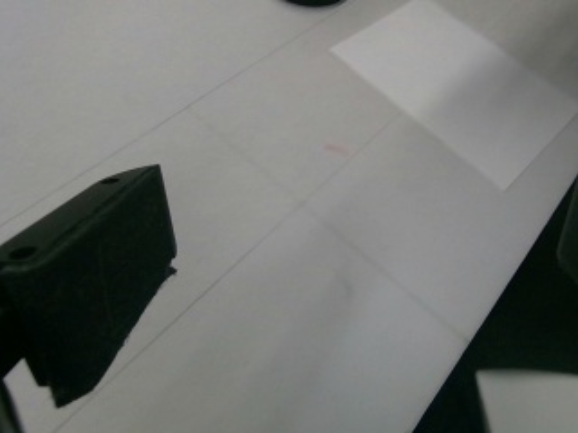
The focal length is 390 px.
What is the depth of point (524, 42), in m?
0.296
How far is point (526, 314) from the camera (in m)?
0.221
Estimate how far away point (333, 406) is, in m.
0.163
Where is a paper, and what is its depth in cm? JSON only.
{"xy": [495, 112], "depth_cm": 25.7}
